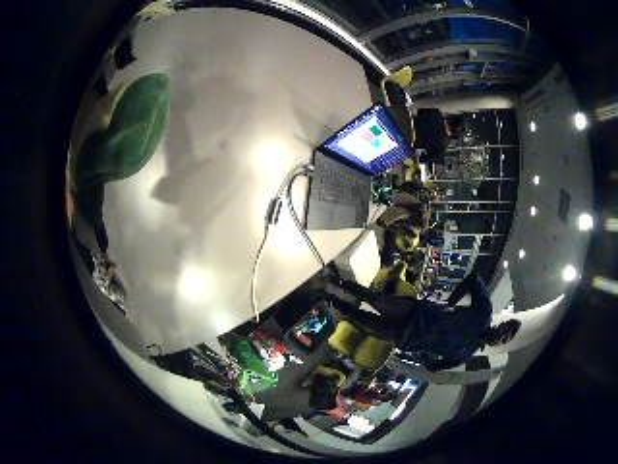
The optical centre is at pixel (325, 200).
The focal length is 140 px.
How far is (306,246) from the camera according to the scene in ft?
1.389

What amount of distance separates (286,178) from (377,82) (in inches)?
137.72

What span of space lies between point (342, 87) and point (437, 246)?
224.22 inches

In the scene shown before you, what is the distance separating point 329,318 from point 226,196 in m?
1.361

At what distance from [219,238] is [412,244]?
3.254m

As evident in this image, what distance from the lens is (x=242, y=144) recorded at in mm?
293

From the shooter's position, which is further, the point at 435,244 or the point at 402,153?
the point at 435,244

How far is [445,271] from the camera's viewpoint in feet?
9.724

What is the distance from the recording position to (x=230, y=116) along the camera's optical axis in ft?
0.876

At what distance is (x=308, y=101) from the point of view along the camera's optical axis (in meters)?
0.426

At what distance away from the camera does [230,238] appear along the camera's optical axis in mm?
273

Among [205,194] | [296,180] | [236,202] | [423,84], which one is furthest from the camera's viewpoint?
[423,84]

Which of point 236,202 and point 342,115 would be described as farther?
point 342,115

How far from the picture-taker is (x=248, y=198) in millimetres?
306

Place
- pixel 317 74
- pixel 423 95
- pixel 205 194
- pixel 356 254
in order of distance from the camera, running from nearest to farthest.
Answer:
1. pixel 205 194
2. pixel 317 74
3. pixel 356 254
4. pixel 423 95

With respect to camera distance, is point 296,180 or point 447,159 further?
point 447,159

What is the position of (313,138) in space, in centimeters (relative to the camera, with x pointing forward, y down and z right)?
(44.7, -17.9, -4.2)

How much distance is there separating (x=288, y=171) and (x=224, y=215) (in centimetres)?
19.6

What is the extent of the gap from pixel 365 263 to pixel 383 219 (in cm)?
49.4

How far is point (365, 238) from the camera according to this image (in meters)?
1.366

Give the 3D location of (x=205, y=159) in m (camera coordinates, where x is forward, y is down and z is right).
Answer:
(0.237, -0.070, -0.249)

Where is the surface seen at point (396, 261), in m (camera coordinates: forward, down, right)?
(2.365, 1.264, 1.299)

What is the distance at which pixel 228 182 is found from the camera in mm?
275
